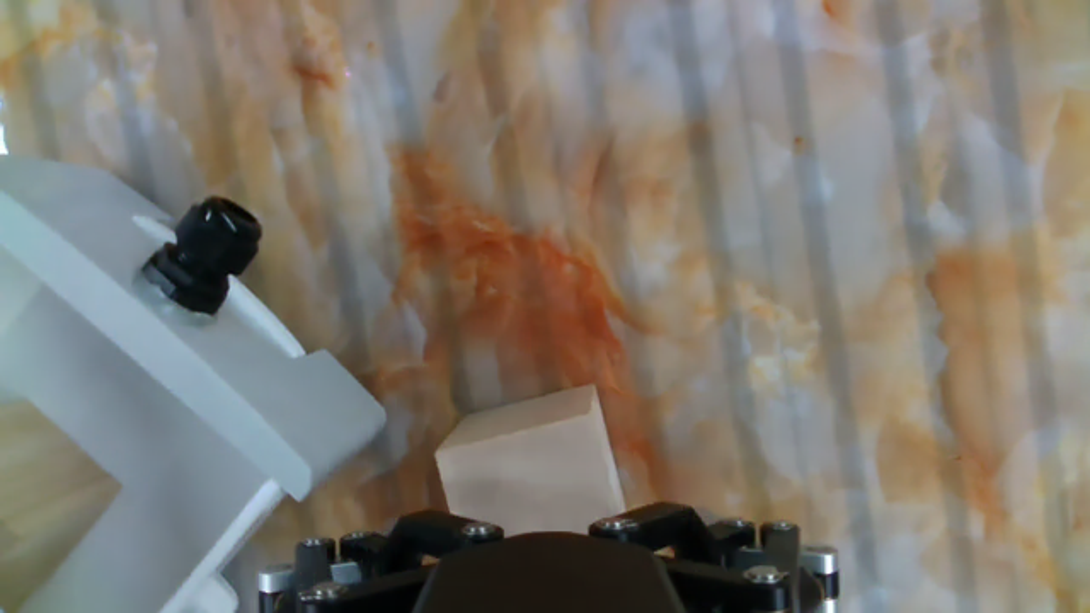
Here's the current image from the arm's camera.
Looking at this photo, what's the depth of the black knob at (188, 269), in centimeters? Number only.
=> 25.8
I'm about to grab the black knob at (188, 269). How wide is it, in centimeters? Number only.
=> 2.4
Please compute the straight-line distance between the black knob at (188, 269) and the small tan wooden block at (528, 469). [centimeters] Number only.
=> 13.4
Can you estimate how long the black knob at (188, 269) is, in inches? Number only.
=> 1.5
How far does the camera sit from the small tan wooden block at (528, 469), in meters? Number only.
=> 0.271
